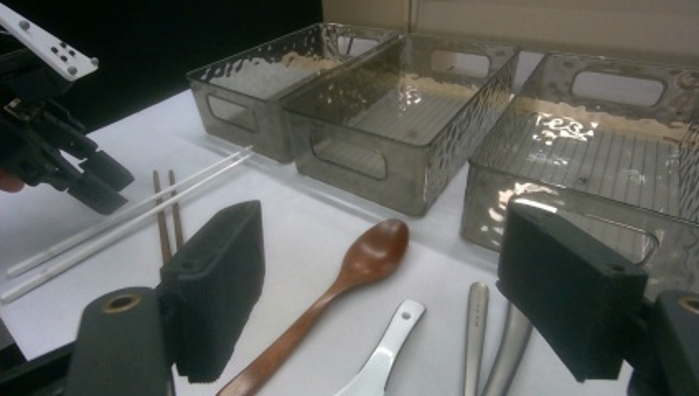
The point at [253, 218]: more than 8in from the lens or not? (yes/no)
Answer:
no
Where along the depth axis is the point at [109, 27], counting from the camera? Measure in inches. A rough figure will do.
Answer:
20in
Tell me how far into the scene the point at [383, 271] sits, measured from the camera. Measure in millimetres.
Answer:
267mm
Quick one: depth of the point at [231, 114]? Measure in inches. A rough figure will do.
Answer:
16in
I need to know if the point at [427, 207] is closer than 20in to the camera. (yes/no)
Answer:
yes
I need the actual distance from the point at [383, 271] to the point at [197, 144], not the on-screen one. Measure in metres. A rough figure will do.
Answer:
0.31m
